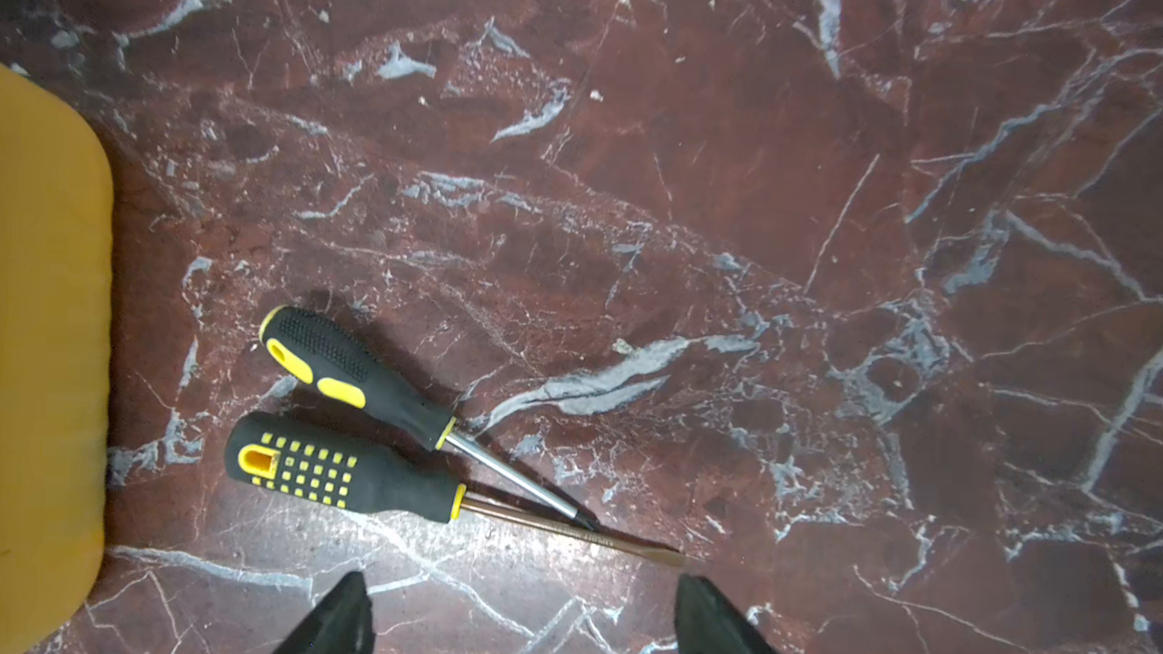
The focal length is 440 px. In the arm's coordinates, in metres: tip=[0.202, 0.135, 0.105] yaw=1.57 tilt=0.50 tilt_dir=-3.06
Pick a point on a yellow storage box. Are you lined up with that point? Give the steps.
Yellow storage box: at (2, 535)
Spot straight below the gripper: (533, 483)
Gap right in the picture ≈ -0.178 m
Gap up in the picture ≈ -0.008 m
Picture right, in the arm's axes = (cos(yaw), sin(yaw)) = (cos(1.57), sin(1.57)) = (0.001, 1.000)
Picture up, in the arm's axes = (-sin(yaw), cos(yaw)) = (-1.000, 0.001)
Move = gap right × picture right + gap up × picture up = -0.178 × (0.001, 1.000) + (-0.008) × (-1.000, 0.001) = (0.008, -0.178) m
Goal = tip + move = (0.202, 0.135) + (0.008, -0.178) = (0.210, -0.043) m
Length of the move = √(0.008² + (-0.178)²) = 0.178 m
Lined up (within 0.02 m)? 0.178 ≥ 0.02, so no
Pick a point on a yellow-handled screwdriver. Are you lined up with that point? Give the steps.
Yellow-handled screwdriver: at (322, 466)
Spot straight below the gripper: (533, 483)
Gap right in the picture ≈ -0.081 m
Gap up in the picture ≈ 0.010 m
Picture right, in the arm's axes = (cos(yaw), sin(yaw)) = (cos(1.57), sin(1.57)) = (0.001, 1.000)
Picture up, in the arm's axes = (-sin(yaw), cos(yaw)) = (-1.000, 0.001)
Move = gap right × picture right + gap up × picture up = -0.081 × (0.001, 1.000) + 0.010 × (-1.000, 0.001) = (-0.010, -0.081) m
Goal = tip + move = (0.202, 0.135) + (-0.010, -0.081) = (0.192, 0.054) m
Length of the move = √((-0.010)² + (-0.081)²) = 0.082 m
Lined up (within 0.02 m)? 0.082 ≥ 0.02, so no
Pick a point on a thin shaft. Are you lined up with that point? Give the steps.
Thin shaft: at (660, 554)
Spot straight below the gripper: (533, 483)
Gap right in the picture ≈ 0.054 m
Gap up in the picture ≈ -0.028 m
Picture right, in the arm's axes = (cos(yaw), sin(yaw)) = (cos(1.57), sin(1.57)) = (0.001, 1.000)
Picture up, in the arm's axes = (-sin(yaw), cos(yaw)) = (-1.000, 0.001)
Move = gap right × picture right + gap up × picture up = 0.054 × (0.001, 1.000) + (-0.028) × (-1.000, 0.001) = (0.028, 0.054) m
Goal = tip + move = (0.202, 0.135) + (0.028, 0.054) = (0.230, 0.189) m
Length of the move = √(0.028² + 0.054²) = 0.061 m
Lined up (within 0.02 m)? 0.061 ≥ 0.02, so no
